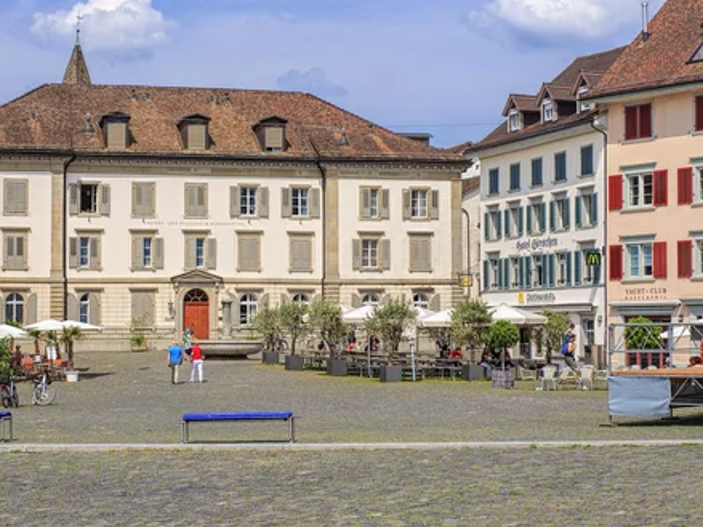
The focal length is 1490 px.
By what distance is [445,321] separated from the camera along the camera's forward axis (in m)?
48.5

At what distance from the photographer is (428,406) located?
32.0m

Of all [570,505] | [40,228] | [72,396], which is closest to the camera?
[570,505]

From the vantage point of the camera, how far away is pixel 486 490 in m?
15.6

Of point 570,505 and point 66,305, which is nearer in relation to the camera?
point 570,505

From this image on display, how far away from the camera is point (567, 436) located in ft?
74.6

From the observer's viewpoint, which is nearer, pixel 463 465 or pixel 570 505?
pixel 570 505

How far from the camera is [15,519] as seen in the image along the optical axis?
13.7m

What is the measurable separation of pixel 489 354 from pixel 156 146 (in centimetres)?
3058

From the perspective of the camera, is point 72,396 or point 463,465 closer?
point 463,465

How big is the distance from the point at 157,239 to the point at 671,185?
27163 millimetres

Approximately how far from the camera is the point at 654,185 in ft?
184

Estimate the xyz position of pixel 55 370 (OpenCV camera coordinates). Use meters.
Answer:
(-9.52, 3.45, 47.82)

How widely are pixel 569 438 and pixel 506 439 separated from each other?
1.21m

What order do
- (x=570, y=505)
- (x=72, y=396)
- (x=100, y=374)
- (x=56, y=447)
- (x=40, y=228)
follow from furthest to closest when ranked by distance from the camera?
(x=40, y=228)
(x=100, y=374)
(x=72, y=396)
(x=56, y=447)
(x=570, y=505)

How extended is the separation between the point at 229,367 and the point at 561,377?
17.1 metres

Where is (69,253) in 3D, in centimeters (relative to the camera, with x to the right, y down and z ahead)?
(-1350, -46, 7125)

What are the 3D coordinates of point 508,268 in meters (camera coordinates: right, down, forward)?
(7.14, 0.22, 67.88)

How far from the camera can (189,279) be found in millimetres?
72307

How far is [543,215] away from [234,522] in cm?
5224

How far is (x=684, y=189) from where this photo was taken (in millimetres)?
54799

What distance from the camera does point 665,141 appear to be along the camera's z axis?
5570cm

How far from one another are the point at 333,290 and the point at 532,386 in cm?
3337
